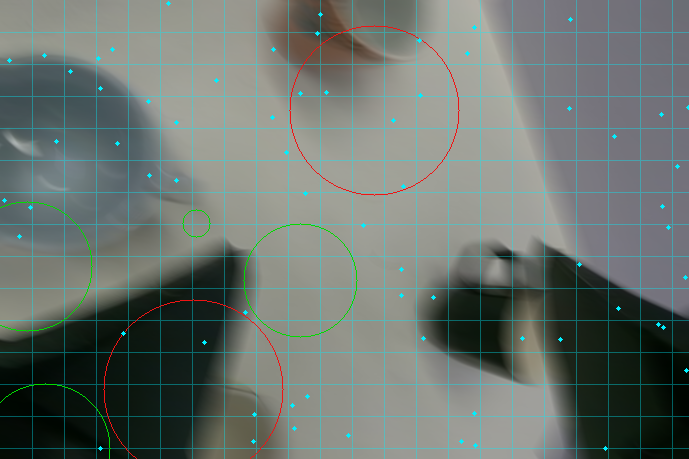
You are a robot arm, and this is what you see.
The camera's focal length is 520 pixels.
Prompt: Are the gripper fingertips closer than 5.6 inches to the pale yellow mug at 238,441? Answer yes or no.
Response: No.

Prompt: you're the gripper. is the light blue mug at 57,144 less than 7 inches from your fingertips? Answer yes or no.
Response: No.

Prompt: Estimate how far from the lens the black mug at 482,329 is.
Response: 17.5 inches.

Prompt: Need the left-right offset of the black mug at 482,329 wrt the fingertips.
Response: Right: 2.7 inches.

